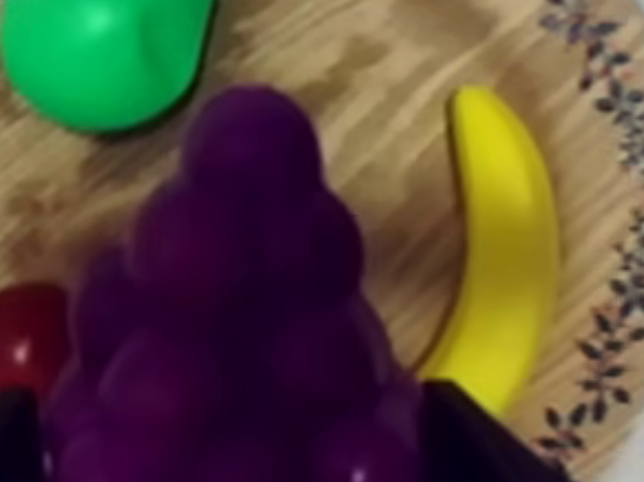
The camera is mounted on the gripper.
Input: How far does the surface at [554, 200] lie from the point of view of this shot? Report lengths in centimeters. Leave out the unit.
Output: 30.4
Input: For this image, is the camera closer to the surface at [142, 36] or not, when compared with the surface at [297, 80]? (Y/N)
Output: Y
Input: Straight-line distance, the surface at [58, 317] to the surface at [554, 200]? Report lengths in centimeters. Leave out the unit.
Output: 18.4
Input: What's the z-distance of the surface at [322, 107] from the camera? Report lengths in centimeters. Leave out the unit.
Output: 31.1
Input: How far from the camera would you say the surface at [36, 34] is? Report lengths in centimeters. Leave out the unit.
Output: 25.3
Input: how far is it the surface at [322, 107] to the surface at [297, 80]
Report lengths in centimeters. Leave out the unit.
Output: 1.3
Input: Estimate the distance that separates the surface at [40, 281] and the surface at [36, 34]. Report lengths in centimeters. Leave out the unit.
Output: 10.1
